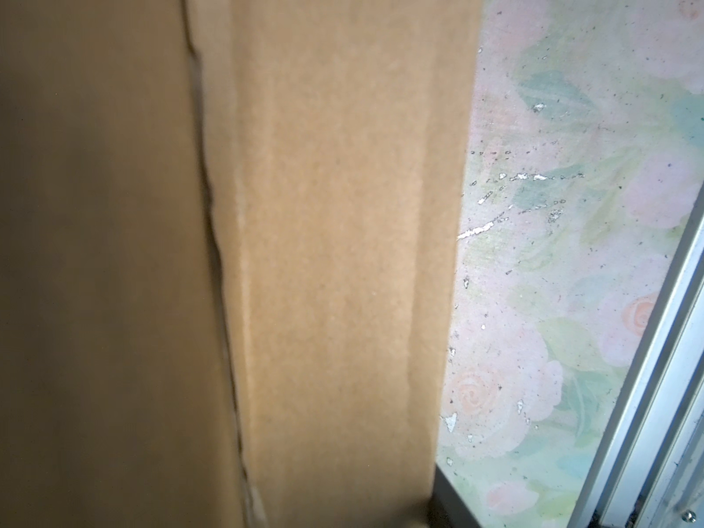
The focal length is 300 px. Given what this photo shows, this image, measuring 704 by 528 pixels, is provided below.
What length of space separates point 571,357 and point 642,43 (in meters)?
0.20

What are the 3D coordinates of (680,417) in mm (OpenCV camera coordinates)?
(260, 114, 240)

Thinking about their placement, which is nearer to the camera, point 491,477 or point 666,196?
point 666,196

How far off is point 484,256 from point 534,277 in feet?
0.13

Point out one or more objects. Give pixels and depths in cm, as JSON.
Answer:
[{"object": "wall", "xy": [533, 264], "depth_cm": 22.3}]

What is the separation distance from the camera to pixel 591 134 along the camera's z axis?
0.698ft

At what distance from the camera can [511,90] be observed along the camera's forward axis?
0.21 metres

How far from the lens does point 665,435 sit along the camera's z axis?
0.24m

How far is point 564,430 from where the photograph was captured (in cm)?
24.1

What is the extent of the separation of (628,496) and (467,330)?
0.20 m

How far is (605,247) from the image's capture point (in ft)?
0.73

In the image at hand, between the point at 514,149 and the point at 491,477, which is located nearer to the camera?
the point at 514,149

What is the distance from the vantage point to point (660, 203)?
0.720ft

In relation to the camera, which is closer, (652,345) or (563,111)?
(563,111)

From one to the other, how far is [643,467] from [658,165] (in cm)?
22.3

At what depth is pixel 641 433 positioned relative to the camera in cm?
24.3

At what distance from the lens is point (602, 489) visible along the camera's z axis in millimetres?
250

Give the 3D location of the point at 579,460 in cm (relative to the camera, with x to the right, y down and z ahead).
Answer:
(18.9, 15.4, 24.6)
